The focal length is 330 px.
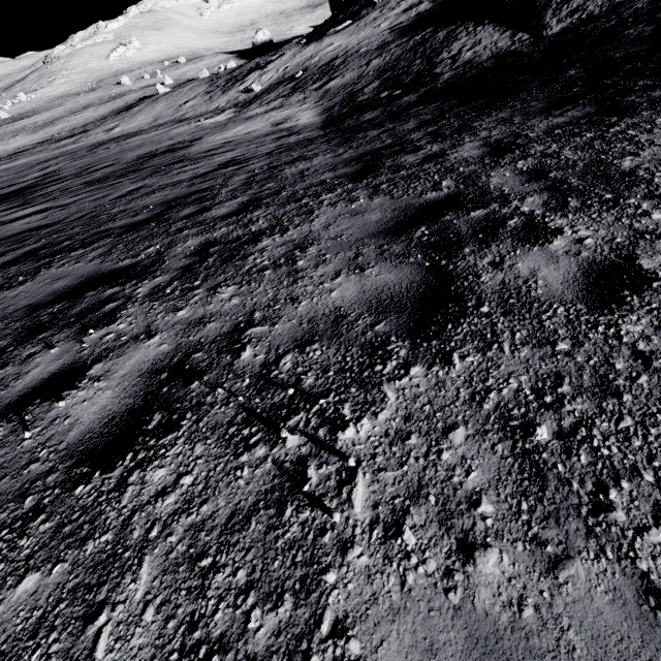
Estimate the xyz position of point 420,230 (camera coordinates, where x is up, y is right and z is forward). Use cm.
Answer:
(102, 93, 338)

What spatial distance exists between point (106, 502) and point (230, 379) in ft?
2.94

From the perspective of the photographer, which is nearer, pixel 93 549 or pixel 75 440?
pixel 93 549

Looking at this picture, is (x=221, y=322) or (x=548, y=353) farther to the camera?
(x=221, y=322)

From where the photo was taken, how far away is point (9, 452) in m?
2.09

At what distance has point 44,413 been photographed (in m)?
2.32

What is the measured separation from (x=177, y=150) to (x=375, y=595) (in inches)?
739

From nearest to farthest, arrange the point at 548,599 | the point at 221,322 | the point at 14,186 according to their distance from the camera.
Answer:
the point at 548,599
the point at 221,322
the point at 14,186

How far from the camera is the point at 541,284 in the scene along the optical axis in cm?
233

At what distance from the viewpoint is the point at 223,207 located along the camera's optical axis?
5.79 metres

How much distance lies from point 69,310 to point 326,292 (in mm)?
2912

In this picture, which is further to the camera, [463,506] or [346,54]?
[346,54]

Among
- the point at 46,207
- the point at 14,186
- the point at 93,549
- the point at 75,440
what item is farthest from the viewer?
the point at 14,186

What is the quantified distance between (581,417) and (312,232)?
10.4ft

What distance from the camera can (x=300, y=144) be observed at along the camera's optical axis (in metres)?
11.2

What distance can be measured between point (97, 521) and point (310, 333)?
1.58 metres

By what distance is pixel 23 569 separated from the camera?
1.50 m

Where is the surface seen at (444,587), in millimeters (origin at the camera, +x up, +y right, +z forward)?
(-901, 401, 1160)

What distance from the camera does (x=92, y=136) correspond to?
33.3 meters

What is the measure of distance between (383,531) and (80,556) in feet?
4.51

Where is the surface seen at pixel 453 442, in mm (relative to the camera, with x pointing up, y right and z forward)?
(-530, 584, 1563)

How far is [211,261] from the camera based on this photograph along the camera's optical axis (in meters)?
3.86

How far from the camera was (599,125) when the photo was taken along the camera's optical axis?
491cm
